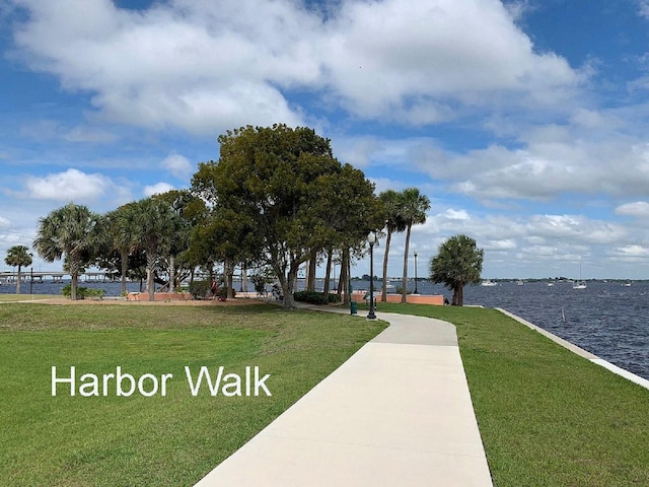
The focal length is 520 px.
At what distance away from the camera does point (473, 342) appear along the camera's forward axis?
15094 mm

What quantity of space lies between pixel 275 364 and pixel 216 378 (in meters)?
1.47

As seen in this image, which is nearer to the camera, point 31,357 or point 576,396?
point 576,396

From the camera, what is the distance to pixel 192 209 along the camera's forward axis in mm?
27859

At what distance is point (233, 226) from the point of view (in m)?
24.8

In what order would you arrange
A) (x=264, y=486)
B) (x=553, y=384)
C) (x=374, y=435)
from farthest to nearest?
1. (x=553, y=384)
2. (x=374, y=435)
3. (x=264, y=486)

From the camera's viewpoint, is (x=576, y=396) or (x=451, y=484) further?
(x=576, y=396)

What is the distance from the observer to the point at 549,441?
6.26 metres

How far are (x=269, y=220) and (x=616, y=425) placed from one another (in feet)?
72.9

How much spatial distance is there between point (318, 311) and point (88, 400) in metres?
19.1

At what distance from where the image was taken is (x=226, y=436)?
6.11 m

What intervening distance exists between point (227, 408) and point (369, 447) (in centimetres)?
243

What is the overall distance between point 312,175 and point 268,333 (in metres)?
9.70

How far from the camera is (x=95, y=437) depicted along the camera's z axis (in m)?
6.30

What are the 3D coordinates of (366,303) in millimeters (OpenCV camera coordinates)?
(2812, 4031, 34844)

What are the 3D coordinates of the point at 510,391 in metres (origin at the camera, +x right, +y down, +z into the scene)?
(3.19, 2.53, 8.95)

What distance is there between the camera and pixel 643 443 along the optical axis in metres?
6.36

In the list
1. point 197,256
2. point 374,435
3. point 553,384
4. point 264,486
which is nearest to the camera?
point 264,486

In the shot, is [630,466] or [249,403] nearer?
[630,466]

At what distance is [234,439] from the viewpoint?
6.00 meters

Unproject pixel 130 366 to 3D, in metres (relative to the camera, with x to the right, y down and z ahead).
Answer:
(-4.41, 2.80, 11.85)

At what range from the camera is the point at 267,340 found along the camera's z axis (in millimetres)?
16969

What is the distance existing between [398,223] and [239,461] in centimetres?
3757
